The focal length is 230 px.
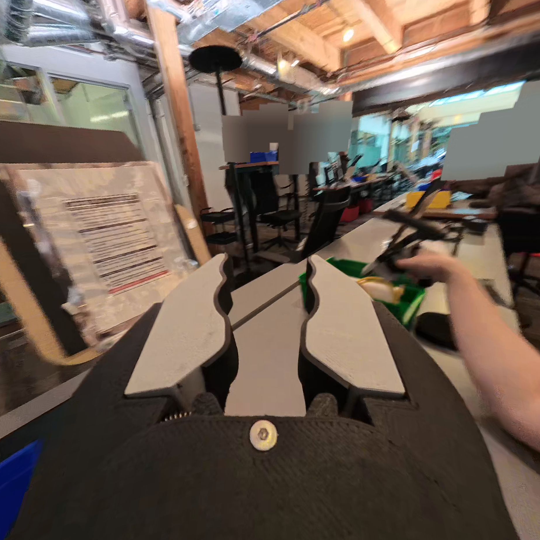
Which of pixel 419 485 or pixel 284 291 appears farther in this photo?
pixel 284 291

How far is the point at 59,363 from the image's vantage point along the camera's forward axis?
1.195ft

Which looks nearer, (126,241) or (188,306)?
(188,306)

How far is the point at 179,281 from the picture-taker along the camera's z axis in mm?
517

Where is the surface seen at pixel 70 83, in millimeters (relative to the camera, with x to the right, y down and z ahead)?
(-2907, -2701, 3467)

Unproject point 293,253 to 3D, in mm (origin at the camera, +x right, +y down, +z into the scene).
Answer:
(197, -126, 1931)

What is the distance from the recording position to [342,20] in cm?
417.9

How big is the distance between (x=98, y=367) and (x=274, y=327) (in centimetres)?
58.4

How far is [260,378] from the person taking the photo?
0.477 metres

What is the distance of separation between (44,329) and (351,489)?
0.484 metres

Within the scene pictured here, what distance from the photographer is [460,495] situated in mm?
43

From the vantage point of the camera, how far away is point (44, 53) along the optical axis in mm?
2703

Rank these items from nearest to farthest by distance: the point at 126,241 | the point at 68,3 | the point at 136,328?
the point at 136,328 → the point at 126,241 → the point at 68,3

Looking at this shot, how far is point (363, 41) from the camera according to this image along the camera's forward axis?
4973mm

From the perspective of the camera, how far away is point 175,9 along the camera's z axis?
89.56 inches

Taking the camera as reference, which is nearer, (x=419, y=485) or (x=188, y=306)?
(x=419, y=485)

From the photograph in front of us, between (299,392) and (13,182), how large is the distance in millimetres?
578

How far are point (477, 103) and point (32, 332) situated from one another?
7355 millimetres

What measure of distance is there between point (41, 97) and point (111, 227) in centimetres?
416.4

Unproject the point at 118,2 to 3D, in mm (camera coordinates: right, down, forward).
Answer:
(-1542, -2718, 2434)

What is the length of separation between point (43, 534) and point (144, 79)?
5.125 m

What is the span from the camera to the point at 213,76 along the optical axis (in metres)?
4.685

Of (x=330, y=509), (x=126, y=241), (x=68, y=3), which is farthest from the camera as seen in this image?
(x=68, y=3)
